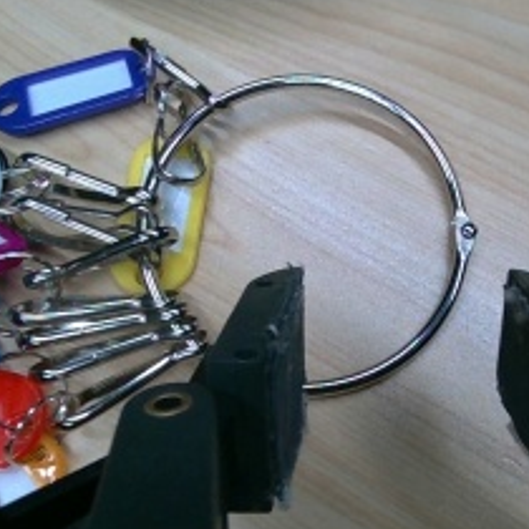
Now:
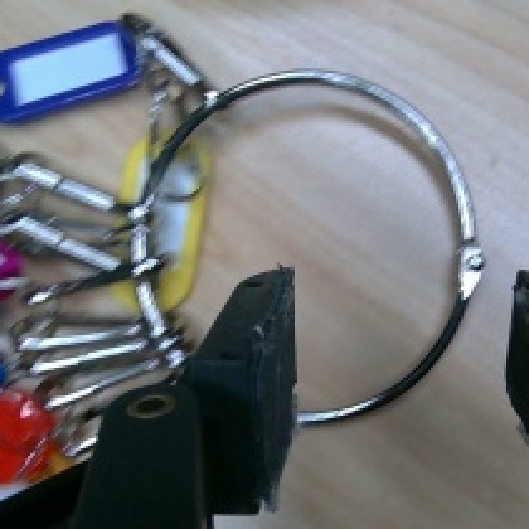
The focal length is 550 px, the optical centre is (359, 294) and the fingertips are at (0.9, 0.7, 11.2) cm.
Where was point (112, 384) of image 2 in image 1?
[111, 356]
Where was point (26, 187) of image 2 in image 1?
[33, 180]
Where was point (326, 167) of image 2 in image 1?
[321, 161]
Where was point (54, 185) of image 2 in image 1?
[61, 175]
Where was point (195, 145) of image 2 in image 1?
[197, 143]
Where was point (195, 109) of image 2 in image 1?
[197, 110]
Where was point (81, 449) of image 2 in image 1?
[73, 423]
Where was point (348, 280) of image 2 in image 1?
[347, 258]
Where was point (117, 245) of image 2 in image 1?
[120, 229]
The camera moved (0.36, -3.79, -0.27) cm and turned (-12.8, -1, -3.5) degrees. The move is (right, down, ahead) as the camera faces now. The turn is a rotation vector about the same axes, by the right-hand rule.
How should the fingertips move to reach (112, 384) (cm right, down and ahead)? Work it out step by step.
Match in image 1: (111, 356)
Lens distortion: small
Corrected for the turn = (111, 356) rotated by (12.8, 1, 3.5) degrees = (122, 218)
Disparity in y = 218 − 384 = -166 px
Pixels from centre = 218 − 294 = -76 px
Depth = (focal length × move down − pixels from centre × move ahead) / disparity = (550 × (-3.79) − (-76) × (-0.27)) / (-166) = (-2084.5 − 20.52) / (-166) = -2105.02 / (-166) = 12.7 cm
Right of the camera = (x − centre x) × depth / focal length = (112 − 359) × 12.7 / 550 = -5.7 cm
Down from the camera = (y − centre y) × depth / focal length = (384 − 294) × 12.7 / 550 = 2.1 cm
From the fingertips = (right, down, depth) − fingertips = (-5.7, 2.1, 12.7) − (0.9, 0.7, 11.2) = (-6.6, 1.4, 1.5) cm
If I closed now, would that point be between the fingertips? no
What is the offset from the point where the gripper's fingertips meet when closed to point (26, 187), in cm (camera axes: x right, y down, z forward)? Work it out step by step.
Match in image 1: (33, 180)
Lens distortion: small
Corrected for the turn = (33, 180) rotated by (12.8, 1, 3.5) degrees = (32, 24)
Disparity in y = 24 − 187 = -163 px
Pixels from centre = 24 − 294 = -270 px
Depth = (focal length × move down − pixels from centre × move ahead) / disparity = (550 × (-3.79) − (-270) × (-0.27)) / (-163) = (-2084.5 − 72.9) / (-163) = -2157.4 / (-163) = 13.2 cm
Right of the camera = (x − centre x) × depth / focal length = (26 − 359) × 13.2 / 550 = -8.0 cm
Down from the camera = (y − centre y) × depth / focal length = (187 − 294) × 13.2 / 550 = -2.6 cm
From the fingertips = (right, down, depth) − fingertips = (-8.0, -2.6, 13.2) − (0.9, 0.7, 11.2) = (-8.9, -3.3, 2.0) cm
If I closed now, would that point be between the fingertips? no
